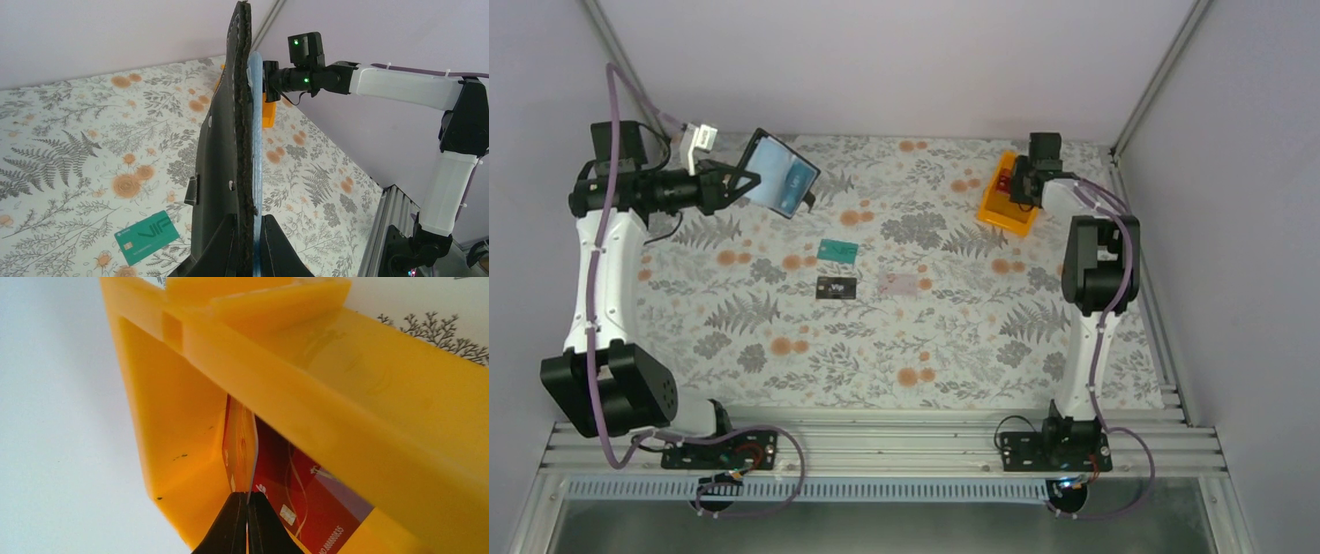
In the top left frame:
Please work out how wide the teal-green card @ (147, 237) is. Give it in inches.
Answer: roughly 2.1 in
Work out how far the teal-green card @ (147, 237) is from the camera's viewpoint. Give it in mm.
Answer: I'd say 390 mm.
